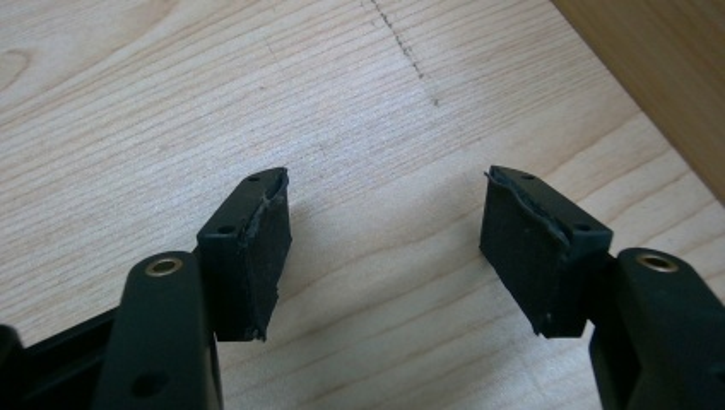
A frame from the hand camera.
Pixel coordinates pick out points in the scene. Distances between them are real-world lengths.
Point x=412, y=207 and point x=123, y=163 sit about 3 inches from each other.
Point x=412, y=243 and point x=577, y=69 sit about 3 inches from each other.
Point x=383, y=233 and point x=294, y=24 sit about 3 inches from each other.
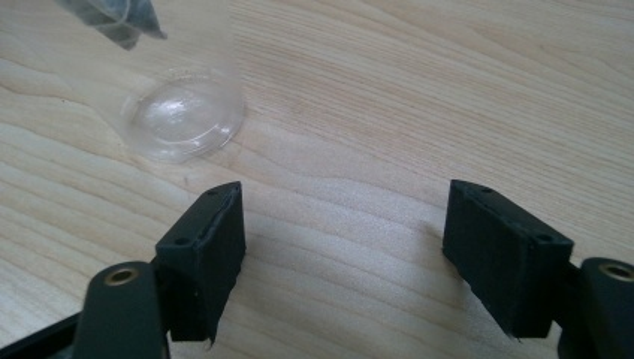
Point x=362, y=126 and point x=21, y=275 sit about 5 inches from each other.
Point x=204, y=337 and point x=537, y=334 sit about 3 inches from each other.
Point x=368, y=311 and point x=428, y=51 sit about 5 inches from each other.
